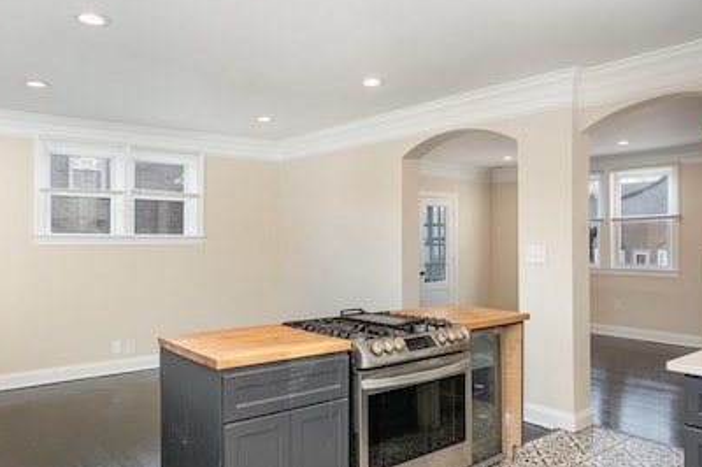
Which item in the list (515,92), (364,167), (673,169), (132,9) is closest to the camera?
(132,9)

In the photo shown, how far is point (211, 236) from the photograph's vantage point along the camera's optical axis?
6.65 metres

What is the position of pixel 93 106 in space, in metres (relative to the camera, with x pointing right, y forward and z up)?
(-2.36, 5.13, 1.17)

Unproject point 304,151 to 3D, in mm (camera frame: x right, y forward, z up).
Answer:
(-559, 6718, 978)

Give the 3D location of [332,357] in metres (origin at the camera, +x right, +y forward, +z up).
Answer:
(-0.09, 2.57, -0.57)

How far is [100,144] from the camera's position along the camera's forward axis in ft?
19.3

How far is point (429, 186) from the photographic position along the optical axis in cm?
864

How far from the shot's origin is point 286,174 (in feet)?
23.2

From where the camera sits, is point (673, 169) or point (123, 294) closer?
point (123, 294)

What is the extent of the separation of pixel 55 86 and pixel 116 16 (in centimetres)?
177

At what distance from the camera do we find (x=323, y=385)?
254cm

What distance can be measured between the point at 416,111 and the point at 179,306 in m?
3.45

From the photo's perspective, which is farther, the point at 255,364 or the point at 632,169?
the point at 632,169

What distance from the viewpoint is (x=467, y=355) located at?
10.1ft

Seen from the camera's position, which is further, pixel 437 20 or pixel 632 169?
pixel 632 169

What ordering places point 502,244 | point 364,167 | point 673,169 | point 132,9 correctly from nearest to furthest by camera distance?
point 132,9 < point 364,167 < point 673,169 < point 502,244

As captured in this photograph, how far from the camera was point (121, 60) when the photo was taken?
3847 mm

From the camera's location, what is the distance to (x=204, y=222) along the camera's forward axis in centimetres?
659

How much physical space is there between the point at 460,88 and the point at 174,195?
3.53 metres

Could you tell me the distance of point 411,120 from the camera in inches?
209

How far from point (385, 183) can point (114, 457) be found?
3338 millimetres

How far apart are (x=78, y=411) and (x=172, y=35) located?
3184 millimetres

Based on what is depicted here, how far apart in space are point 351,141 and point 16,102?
3.16 meters
